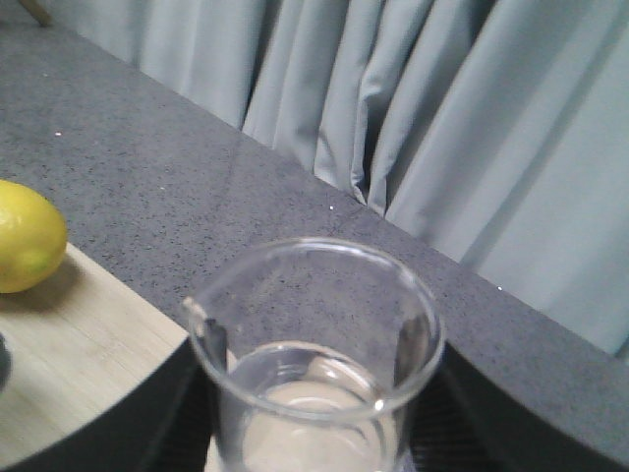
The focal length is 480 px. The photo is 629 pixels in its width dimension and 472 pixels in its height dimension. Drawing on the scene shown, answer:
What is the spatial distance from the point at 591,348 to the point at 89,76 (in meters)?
0.688

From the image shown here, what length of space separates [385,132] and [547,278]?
245 millimetres

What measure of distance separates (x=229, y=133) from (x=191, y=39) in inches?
5.44

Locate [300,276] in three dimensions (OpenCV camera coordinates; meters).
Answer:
(-0.005, 0.013, 0.122)

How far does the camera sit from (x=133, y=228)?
424 mm

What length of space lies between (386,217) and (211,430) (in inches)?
20.26

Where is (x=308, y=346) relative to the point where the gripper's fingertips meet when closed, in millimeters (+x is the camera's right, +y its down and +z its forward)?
(-3, 1, 13)

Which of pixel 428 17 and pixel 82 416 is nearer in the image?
pixel 82 416

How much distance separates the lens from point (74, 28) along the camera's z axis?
734mm

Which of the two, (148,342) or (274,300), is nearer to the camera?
(274,300)

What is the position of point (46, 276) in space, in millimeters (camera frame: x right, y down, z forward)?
(-181, 34, 323)

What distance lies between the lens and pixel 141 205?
1.492ft

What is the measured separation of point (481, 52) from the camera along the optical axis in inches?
18.87

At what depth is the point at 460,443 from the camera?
0.078 m

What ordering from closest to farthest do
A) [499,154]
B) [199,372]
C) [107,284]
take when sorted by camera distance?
[199,372] < [107,284] < [499,154]

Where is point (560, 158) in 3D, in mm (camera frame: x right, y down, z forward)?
(259, -71, 518)

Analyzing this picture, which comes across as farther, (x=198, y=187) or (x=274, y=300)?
(x=198, y=187)

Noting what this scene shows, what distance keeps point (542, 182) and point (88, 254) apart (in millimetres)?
458

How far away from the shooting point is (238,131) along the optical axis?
25.81 inches

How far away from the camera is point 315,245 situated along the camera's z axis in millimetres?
119

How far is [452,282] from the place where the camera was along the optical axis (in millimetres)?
537

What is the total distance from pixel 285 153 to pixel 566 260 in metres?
0.356

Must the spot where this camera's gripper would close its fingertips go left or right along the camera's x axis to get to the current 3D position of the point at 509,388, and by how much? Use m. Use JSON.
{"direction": "right", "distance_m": 0.168}

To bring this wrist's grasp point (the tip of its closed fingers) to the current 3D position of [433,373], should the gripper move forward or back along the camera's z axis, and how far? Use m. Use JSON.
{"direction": "back", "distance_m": 0.026}

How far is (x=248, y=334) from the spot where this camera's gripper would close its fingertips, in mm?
19

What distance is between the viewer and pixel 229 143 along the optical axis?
62.0 centimetres

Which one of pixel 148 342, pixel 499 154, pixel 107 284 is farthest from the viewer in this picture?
pixel 499 154
